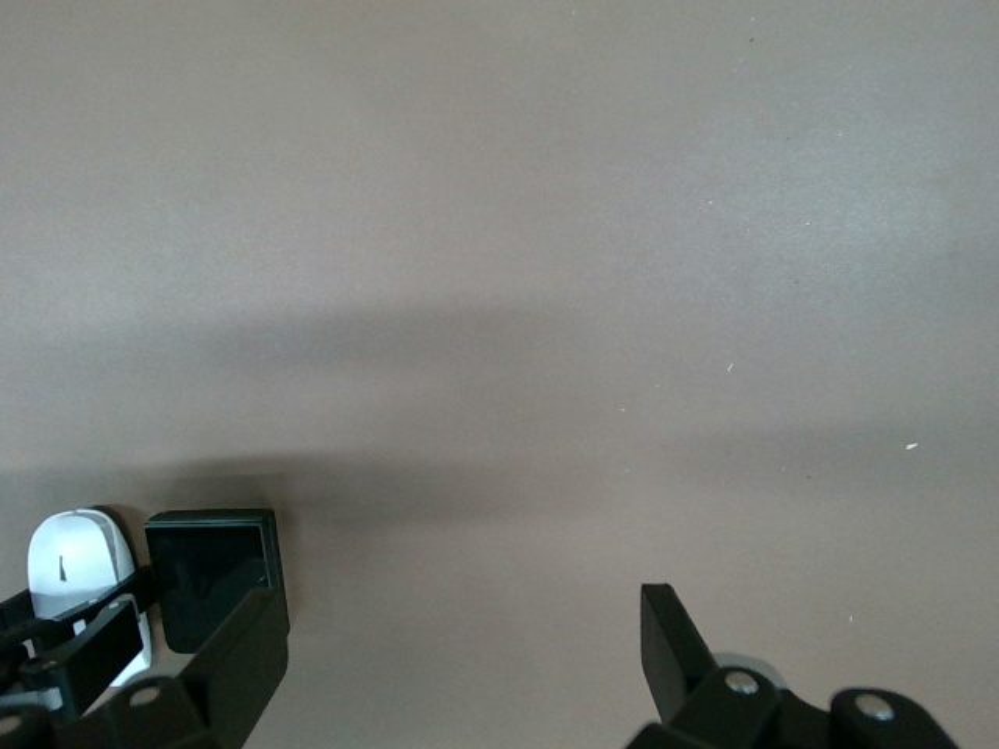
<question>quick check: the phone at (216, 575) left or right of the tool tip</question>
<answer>left</answer>
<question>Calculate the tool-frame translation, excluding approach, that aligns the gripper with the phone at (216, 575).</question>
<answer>left: 0.150 m, down: 0.072 m</answer>
